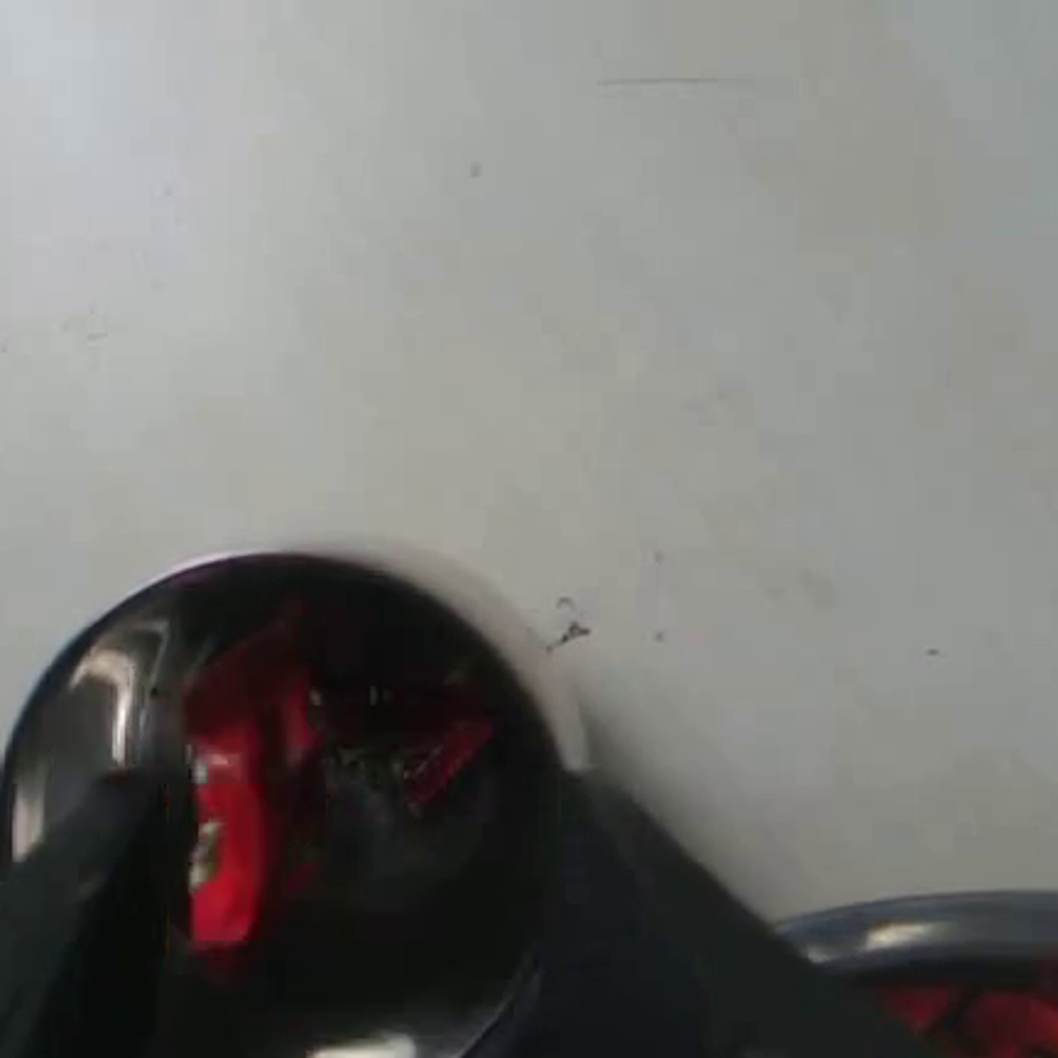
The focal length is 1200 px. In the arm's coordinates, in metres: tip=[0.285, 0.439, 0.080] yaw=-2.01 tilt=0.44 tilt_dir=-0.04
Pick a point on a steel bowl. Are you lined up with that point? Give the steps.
Steel bowl: pixel (383, 990)
Spot straight below the gripper: (422, 772)
Gap right in the picture ≈ -0.002 m
Gap up in the picture ≈ -0.024 m
Picture right, in the arm's axes = (cos(yaw), sin(yaw)) = (cos(-2.01), sin(-2.01)) = (-0.425, -0.905)
Picture up, in the arm's axes = (-sin(yaw), cos(yaw)) = (0.905, -0.425)
Move = gap right × picture right + gap up × picture up = -0.002 × (-0.425, -0.905) + (-0.024) × (0.905, -0.425) = (-0.021, 0.012) m
Target = tip + move = (0.285, 0.439) + (-0.021, 0.012) = (0.264, 0.451) m
Length of the move = √((-0.021)² + 0.012²) = 0.024 m
Lined up (within 0.02 m)? 0.024 ≥ 0.02, so no
